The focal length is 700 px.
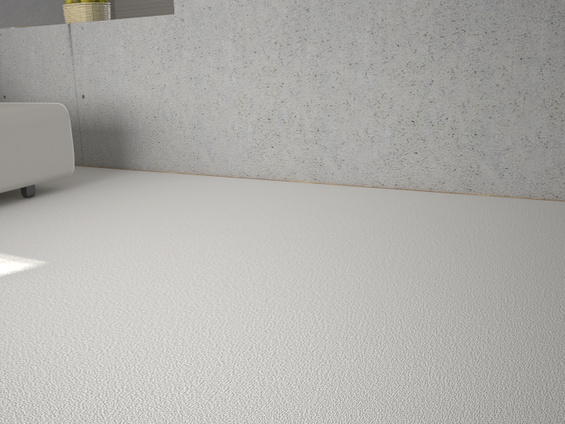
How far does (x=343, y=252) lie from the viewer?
8.98 ft

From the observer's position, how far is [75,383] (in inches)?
69.2

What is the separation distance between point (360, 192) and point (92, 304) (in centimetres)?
184

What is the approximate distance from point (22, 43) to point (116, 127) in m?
1.06

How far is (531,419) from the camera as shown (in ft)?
5.07

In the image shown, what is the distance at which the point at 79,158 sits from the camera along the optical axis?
498 cm

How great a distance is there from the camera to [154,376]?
179cm

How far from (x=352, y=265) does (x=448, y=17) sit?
5.08 ft

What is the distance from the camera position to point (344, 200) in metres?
3.59

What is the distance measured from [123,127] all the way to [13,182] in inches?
43.5

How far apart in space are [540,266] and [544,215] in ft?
2.39

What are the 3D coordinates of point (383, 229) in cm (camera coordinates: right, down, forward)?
(43, 7, 303)

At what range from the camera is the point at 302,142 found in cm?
403

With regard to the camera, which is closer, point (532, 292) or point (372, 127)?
point (532, 292)

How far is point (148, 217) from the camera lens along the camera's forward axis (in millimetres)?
3404

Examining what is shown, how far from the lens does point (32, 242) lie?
3040 millimetres

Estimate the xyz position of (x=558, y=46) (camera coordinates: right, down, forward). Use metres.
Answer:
(1.26, -0.76, 3.24)

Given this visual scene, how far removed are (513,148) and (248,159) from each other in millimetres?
1540

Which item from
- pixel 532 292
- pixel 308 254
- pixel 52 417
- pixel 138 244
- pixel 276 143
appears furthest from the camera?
pixel 276 143

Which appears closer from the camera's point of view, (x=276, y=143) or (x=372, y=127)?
(x=372, y=127)

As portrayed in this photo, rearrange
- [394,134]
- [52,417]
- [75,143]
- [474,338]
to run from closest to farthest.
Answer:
1. [52,417]
2. [474,338]
3. [394,134]
4. [75,143]

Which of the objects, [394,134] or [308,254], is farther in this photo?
[394,134]

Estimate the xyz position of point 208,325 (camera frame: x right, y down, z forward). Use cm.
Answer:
(-22, 34, 209)
